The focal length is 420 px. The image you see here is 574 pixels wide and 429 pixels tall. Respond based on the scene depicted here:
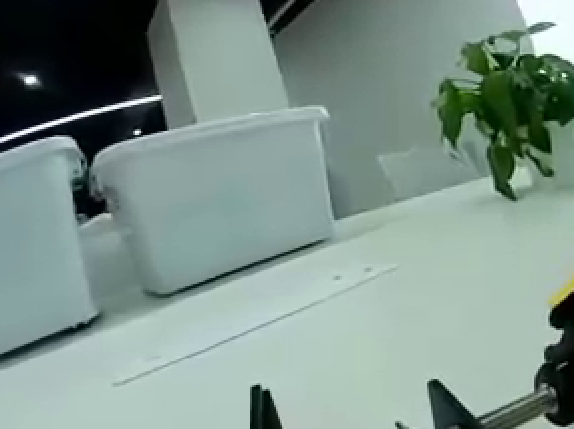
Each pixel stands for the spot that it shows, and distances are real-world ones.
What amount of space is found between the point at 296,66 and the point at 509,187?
12.701 ft

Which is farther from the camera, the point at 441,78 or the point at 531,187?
the point at 441,78

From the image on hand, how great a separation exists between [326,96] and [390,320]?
3.877 metres

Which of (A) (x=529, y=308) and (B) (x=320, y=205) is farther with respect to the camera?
(B) (x=320, y=205)

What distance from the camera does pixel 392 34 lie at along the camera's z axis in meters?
3.026

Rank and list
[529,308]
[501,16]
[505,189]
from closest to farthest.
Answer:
[529,308], [505,189], [501,16]

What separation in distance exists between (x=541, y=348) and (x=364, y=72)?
3.519 metres

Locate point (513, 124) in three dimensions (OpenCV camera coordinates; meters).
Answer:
(0.409, -0.178, 0.681)

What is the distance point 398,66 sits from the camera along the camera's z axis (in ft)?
10.055

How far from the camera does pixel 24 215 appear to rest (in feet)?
1.663

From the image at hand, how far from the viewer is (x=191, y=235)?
643mm

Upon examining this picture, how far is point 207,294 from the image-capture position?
553 millimetres

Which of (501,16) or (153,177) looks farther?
(501,16)

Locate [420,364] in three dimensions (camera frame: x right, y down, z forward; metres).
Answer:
(0.071, 0.078, 0.206)

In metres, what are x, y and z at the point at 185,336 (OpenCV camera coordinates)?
(-0.096, 0.112, 0.374)

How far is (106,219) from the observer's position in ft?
2.427

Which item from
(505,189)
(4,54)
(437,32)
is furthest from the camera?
(4,54)

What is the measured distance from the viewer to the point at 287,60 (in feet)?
14.371

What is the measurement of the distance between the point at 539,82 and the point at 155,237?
72.8 centimetres

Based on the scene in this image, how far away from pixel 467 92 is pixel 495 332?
0.666m

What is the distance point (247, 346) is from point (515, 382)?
202 millimetres

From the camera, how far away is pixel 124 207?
0.610 metres

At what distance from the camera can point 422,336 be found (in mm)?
240
